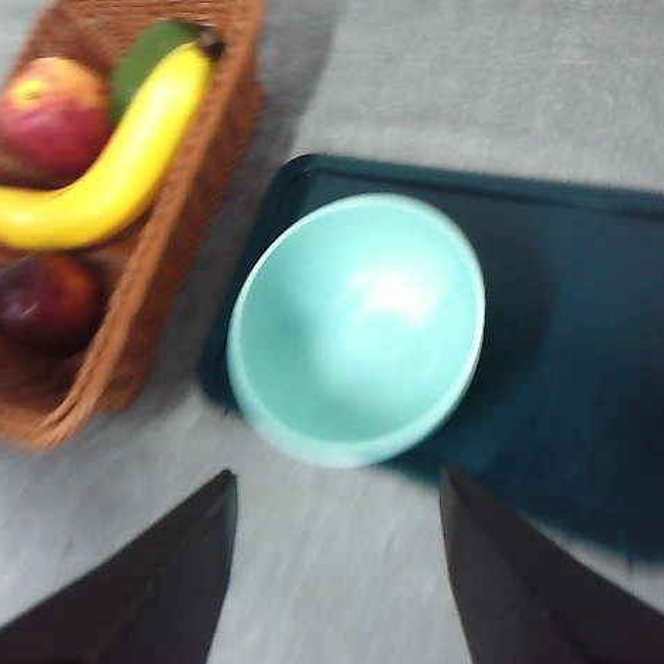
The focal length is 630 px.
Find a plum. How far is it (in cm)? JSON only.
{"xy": [44, 302], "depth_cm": 36.1}
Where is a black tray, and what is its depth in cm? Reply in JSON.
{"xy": [598, 416], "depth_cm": 28.4}
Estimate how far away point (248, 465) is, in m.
0.347
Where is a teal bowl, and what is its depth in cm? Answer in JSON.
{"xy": [354, 341], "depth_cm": 33.4}
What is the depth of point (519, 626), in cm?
8.2
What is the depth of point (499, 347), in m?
0.311
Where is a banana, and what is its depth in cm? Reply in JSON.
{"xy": [78, 214], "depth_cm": 38.9}
